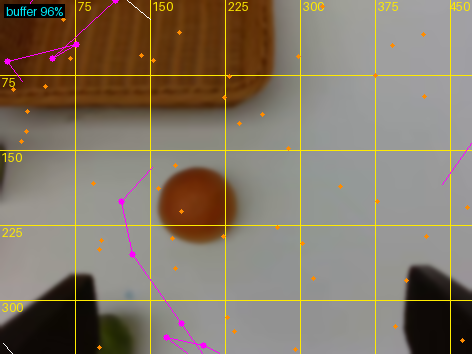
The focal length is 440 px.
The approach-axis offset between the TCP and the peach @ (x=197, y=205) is 22 cm.
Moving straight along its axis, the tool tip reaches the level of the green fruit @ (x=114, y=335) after 17 cm.
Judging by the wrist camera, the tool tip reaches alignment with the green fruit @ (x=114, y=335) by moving down.
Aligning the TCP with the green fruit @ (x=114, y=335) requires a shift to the left.
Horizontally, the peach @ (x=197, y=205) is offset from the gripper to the left.
